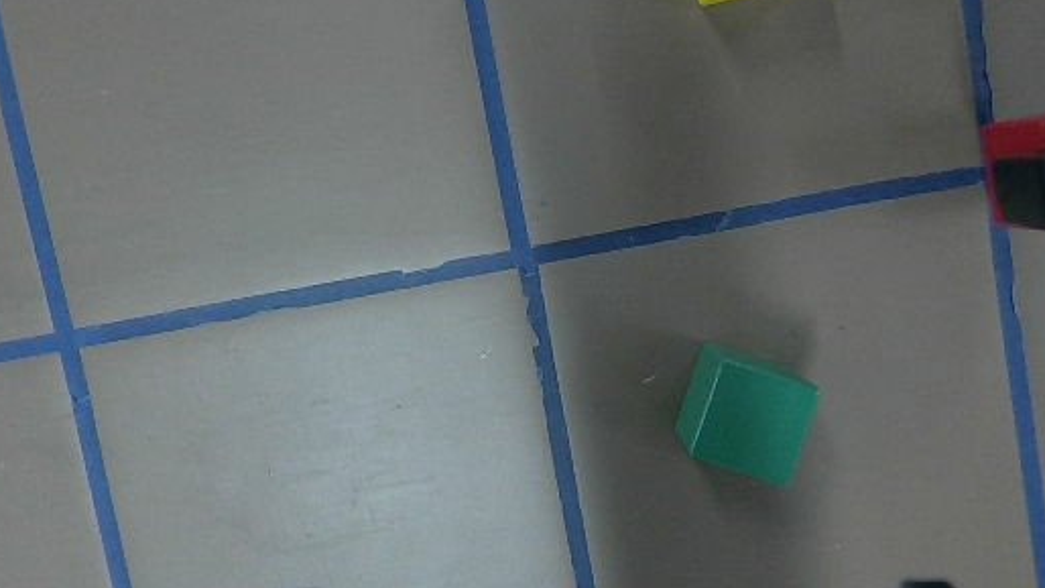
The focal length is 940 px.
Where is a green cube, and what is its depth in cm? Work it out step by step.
Position in the image: (749, 412)
Edge pixels: (728, 469), (763, 363)
Size in pixels = sqrt((763 - 728)^2 + (469 - 363)^2) = 112 px
Real size ≈ 5.2 cm
Depth = focal length * real size / size in pixels = 940 * 5.2 / 112 = 43.6 cm
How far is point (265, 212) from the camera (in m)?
0.478
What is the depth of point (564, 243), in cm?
48.0
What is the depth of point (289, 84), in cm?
47.2
